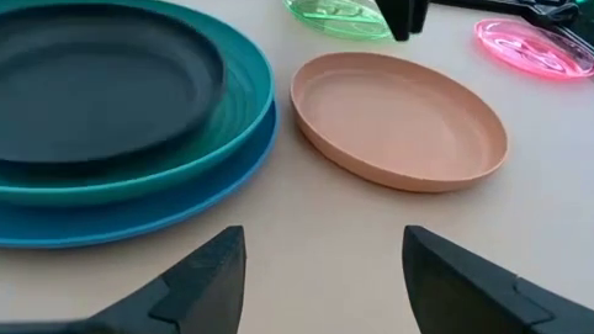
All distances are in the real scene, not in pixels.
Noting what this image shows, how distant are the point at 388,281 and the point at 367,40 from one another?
33.9cm

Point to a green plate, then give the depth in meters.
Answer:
(248,99), 0.298 meters

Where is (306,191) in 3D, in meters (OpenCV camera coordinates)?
(0.006, 0.017, 0.276)

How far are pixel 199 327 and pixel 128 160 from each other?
19.2 cm

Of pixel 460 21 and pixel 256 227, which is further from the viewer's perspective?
pixel 460 21

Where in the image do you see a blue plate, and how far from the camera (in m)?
(199, 197), 0.226 m

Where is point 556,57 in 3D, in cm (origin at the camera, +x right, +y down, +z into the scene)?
(34.6, -14.6, 54.9)

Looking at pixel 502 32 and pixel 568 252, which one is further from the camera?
pixel 502 32

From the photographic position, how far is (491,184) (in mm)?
321

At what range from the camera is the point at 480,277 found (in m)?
0.08

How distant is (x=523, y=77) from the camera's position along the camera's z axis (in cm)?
49.7

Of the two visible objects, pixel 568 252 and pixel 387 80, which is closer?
pixel 568 252

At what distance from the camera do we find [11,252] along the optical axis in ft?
0.66

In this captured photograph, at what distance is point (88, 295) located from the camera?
0.19 metres

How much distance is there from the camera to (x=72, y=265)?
0.20m

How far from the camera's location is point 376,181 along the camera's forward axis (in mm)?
290

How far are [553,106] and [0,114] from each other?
1.687 ft

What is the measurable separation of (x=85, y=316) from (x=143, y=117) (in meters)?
0.14

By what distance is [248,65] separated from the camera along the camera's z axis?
1.051ft
